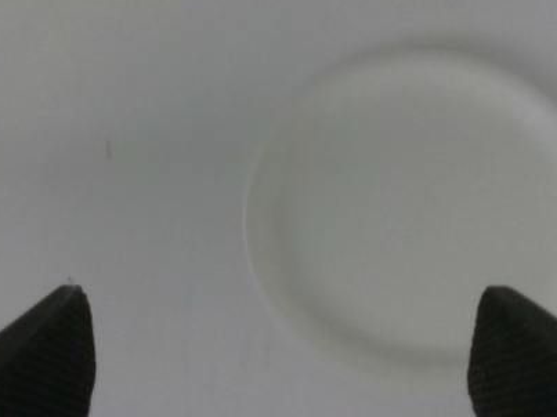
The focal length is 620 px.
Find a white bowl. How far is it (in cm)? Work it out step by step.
Position in the image: (429, 202)
Edges: (379, 362), (480, 60)
Size in pixels = √((480 − 379)² + (362 − 60)²) = 318 px
Actual size ≈ 17.6 cm
Depth = focal length × actual size / size in pixels = 620 × 17.6 / 318 = 34.3 cm
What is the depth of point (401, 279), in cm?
33.3
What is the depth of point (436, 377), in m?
0.323
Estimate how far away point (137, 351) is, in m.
0.344
